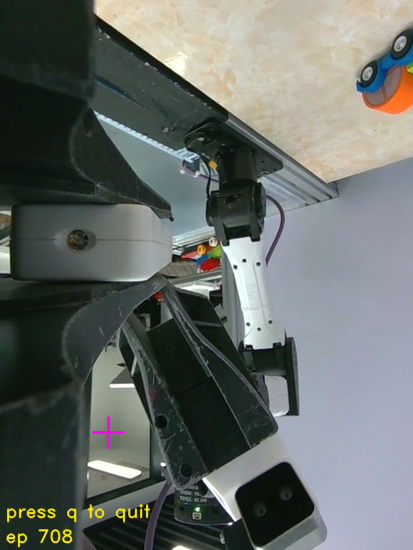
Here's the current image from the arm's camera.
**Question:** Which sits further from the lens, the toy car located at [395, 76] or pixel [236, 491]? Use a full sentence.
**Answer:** Of the two, pixel [236, 491] and the toy car located at [395, 76], the farther is the toy car located at [395, 76].

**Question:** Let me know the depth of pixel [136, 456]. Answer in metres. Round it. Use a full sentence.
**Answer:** The depth of pixel [136, 456] is 4.55m.

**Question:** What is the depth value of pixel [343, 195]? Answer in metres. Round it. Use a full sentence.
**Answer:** The depth of pixel [343, 195] is 0.81m.

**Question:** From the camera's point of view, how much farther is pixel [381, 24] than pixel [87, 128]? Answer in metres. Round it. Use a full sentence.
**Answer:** The depth of pixel [381, 24] exceeds that of pixel [87, 128] by 0.30m.

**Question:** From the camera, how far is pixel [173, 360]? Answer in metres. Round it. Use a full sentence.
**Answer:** From where the picture was taken, pixel [173, 360] is about 0.25m away.

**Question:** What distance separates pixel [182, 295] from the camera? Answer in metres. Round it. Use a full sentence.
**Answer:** The depth of pixel [182, 295] is 0.25m.

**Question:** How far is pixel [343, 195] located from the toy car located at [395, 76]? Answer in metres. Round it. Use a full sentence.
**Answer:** The direct distance between pixel [343, 195] and the toy car located at [395, 76] works out to 0.42m.

